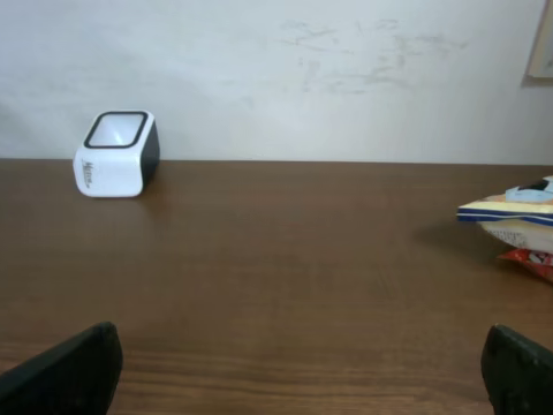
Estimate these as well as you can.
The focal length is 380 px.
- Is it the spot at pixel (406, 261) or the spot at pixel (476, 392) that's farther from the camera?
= spot at pixel (406, 261)
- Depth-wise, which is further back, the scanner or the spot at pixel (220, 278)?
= scanner
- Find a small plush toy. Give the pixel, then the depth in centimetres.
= not in this picture
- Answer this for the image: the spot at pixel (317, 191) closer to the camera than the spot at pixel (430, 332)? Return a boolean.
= false
